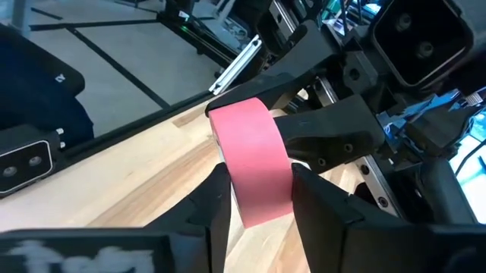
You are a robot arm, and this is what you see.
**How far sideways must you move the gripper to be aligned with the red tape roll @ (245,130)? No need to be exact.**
Left by 0.01 m

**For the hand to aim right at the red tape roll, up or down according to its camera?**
Up

